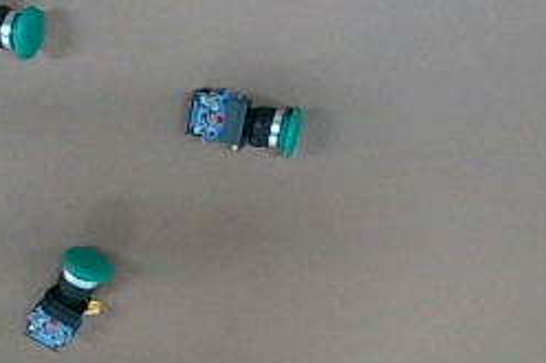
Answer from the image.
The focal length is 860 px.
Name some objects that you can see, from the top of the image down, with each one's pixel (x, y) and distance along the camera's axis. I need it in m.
small motor with green cap: [216, 115], 0.608 m
black plastic part: [258, 117], 0.618 m
black plastic part: [64, 293], 0.643 m
black plastic part: [64, 311], 0.644 m
small motor with green cap: [58, 315], 0.643 m

